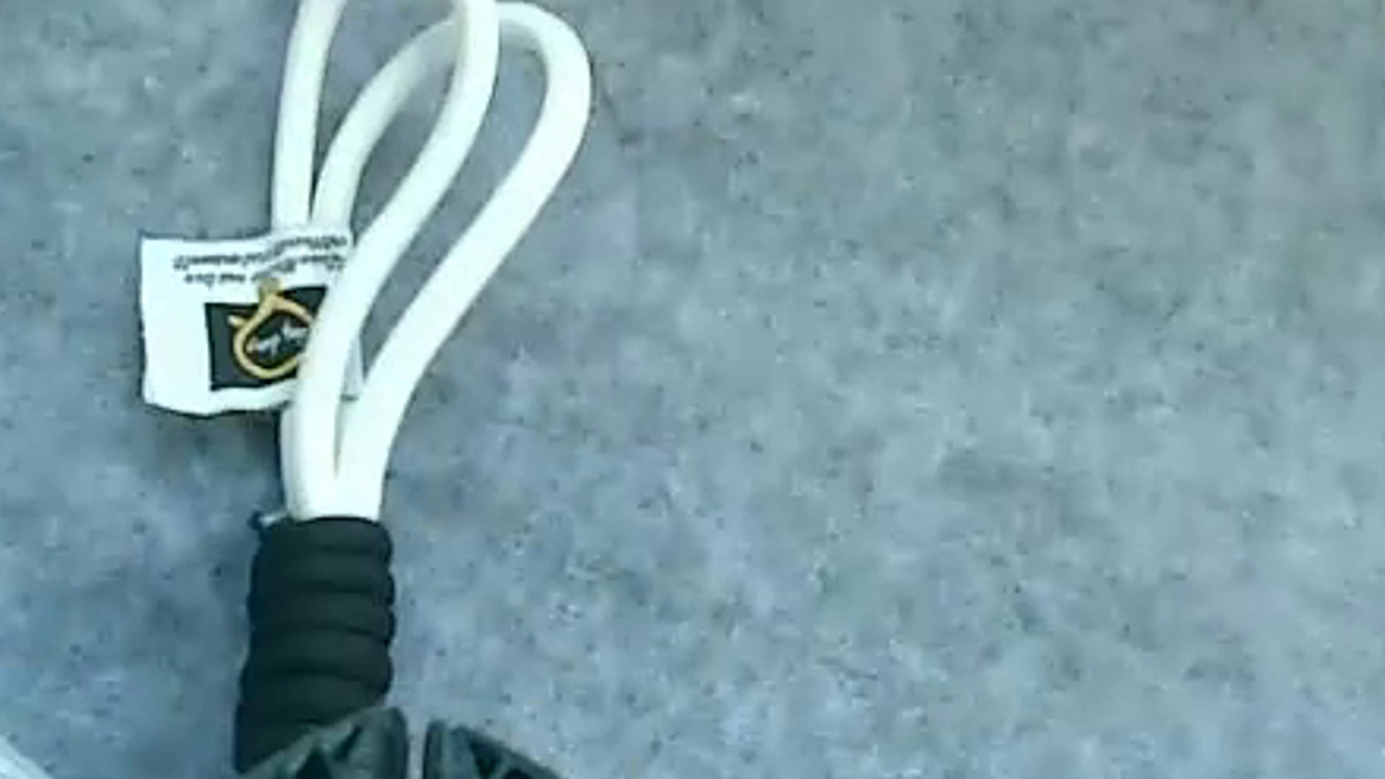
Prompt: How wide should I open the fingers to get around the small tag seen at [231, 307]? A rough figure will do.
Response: 2 cm

